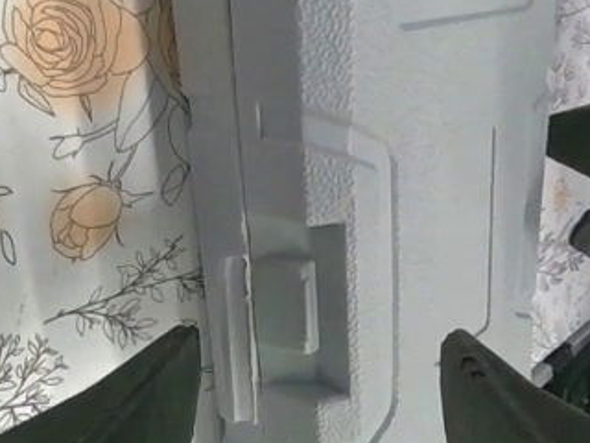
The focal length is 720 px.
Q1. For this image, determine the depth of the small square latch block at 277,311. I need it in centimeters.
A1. around 17.2 cm

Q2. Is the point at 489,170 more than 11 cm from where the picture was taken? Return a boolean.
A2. true

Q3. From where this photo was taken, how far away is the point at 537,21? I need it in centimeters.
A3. around 20.7 cm

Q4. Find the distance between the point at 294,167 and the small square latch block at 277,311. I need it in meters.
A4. around 0.038 m

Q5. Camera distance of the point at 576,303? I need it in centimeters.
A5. around 42.6 cm

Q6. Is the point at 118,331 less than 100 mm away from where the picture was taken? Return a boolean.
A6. false

